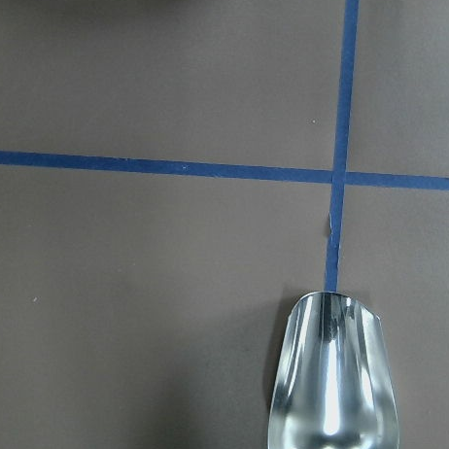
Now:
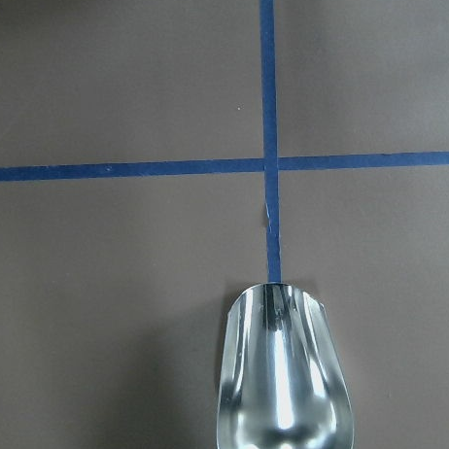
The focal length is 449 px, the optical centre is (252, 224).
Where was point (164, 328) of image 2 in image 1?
[220, 325]
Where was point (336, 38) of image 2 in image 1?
[413, 63]
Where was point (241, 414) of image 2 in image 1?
[290, 417]
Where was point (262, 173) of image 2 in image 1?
[330, 185]
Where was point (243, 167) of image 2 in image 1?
[312, 178]
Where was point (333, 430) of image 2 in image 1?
[378, 440]
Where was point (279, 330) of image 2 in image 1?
[333, 339]
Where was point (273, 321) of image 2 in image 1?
[328, 329]
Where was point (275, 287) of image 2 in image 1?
[333, 296]
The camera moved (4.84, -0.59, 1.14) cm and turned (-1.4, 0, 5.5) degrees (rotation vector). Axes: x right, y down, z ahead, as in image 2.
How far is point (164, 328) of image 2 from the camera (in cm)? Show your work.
Same point in image 1: (220, 325)
Lens distortion: small
Without the rotation = (220, 325) rotated by (1.4, 0, -5.5) degrees = (229, 316)
Disparity in x = 229 − 164 = 65 px
Pixels from centre = 229 − 252 = -23 px
Depth = (focal length × move right − pixels from centre × move ahead) / disparity = (449 × 4.84 − (-23) × 1.14) / 65 = (2173.16 − (-26.22)) / 65 = 2199.38 / 65 = 33.8 cm
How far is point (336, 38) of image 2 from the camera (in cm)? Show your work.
Same point in image 1: (413, 63)
Lens distortion: small
Without the rotation = (413, 63) rotated by (1.4, 0, -5.5) degrees = (398, 36)
Disparity in x = 398 − 336 = 62 px
Pixels from centre = 398 − 252 = 146 px
Depth = (focal length × move right − pixels from centre × move ahead) / disparity = (449 × 4.84 − 146 × 1.14) / 62 = (2173.16 − 166.44) / 62 = 2006.72 / 62 = 32.4 cm
